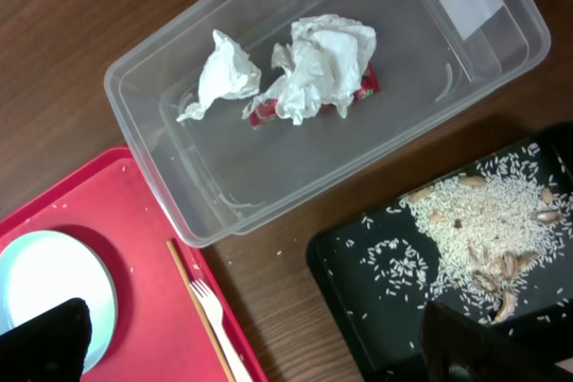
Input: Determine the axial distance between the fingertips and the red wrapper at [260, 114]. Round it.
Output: 29 centimetres
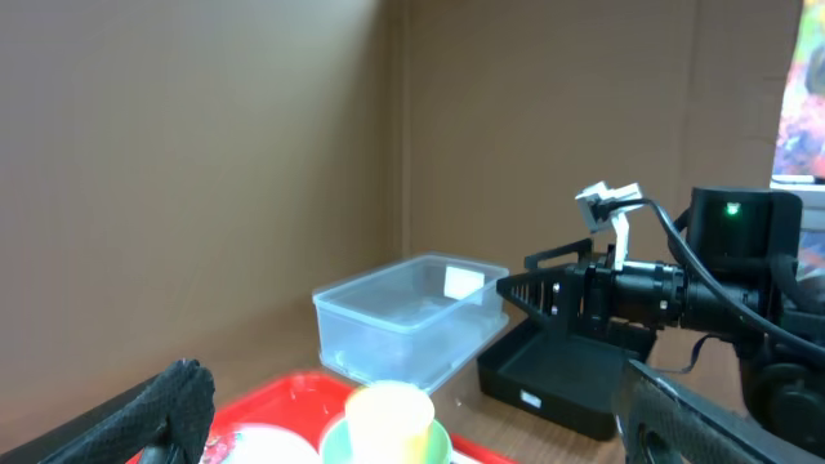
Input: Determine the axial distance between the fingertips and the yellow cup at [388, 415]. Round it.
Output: 18 centimetres
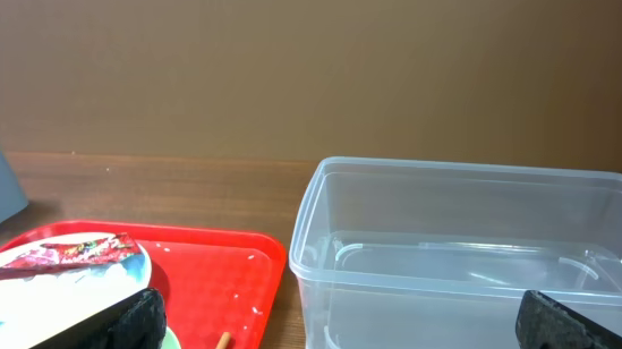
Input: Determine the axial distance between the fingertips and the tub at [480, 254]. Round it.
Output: 26 centimetres
